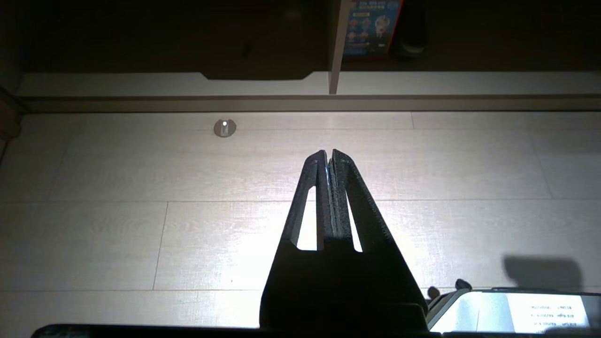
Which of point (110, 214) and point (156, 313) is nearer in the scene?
point (156, 313)

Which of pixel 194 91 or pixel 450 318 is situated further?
pixel 194 91

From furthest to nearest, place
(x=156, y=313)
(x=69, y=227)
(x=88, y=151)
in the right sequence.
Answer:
1. (x=88, y=151)
2. (x=69, y=227)
3. (x=156, y=313)

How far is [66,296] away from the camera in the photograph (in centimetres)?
65.2

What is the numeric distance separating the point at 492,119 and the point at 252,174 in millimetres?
655

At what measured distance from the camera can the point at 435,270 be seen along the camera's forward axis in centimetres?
67.4

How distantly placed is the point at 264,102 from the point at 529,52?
71.7 centimetres

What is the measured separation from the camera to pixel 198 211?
2.376 ft

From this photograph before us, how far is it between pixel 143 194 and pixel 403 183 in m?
0.634

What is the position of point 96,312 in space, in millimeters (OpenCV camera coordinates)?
(-433, 298, 640)

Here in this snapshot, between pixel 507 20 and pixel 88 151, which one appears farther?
pixel 507 20

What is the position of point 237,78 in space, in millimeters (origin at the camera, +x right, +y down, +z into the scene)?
(-163, -237, 777)

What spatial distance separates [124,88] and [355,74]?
58.3 cm

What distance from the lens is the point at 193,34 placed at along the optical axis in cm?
83.1

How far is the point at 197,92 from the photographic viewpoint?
76.1cm

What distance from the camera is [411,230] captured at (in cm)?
70.8

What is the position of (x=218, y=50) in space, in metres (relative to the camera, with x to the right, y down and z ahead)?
(-0.220, -0.320, 0.812)

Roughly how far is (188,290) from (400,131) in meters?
0.639

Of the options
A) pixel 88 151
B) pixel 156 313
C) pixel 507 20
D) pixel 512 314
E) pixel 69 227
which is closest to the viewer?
pixel 512 314

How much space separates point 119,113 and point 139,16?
11.20 inches

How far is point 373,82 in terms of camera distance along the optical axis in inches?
30.55

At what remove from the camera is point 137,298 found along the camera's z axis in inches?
25.60

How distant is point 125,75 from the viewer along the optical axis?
2.556 feet
